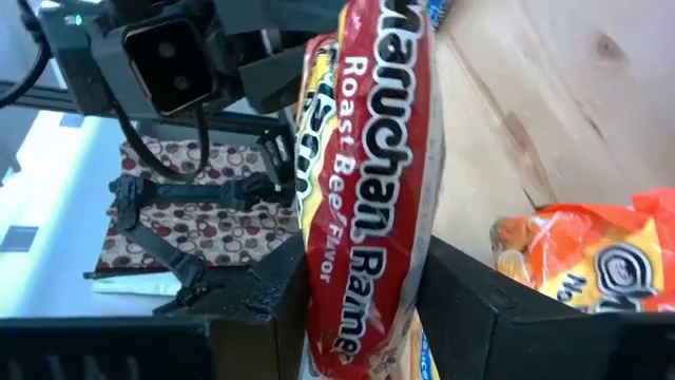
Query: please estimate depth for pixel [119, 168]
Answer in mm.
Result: 3226 mm
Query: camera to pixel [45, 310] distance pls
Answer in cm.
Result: 253.3 cm
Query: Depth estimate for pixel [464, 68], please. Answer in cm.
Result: 29.3 cm
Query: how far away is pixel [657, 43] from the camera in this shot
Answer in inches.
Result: 6.2 in
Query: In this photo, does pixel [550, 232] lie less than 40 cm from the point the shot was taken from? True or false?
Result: true
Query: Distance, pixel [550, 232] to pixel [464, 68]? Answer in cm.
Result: 17.5 cm
